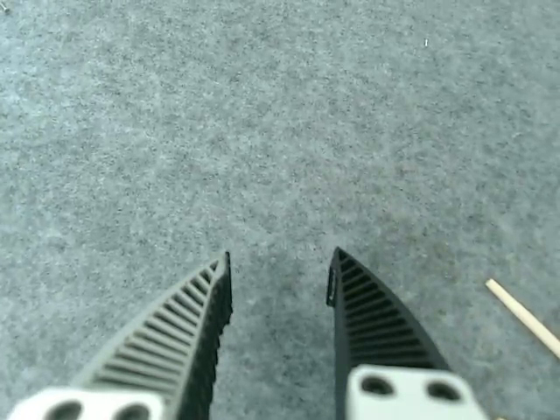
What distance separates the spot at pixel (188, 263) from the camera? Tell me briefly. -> That's 18.2 cm.
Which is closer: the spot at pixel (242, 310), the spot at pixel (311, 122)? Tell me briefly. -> Pretty sure it's the spot at pixel (242, 310).
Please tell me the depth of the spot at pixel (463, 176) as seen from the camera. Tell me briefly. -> Estimated at 21.6 cm.
